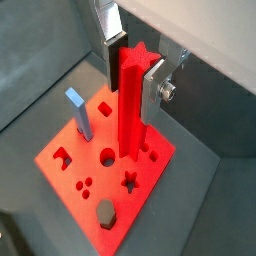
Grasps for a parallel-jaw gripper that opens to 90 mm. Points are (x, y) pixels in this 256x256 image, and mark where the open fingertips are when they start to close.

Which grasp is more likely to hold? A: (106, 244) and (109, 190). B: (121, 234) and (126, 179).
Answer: A

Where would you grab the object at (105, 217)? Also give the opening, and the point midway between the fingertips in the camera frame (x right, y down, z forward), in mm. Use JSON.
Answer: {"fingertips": [[94, 227], [119, 205]], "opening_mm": 52, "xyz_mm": [-33, 122, 288]}

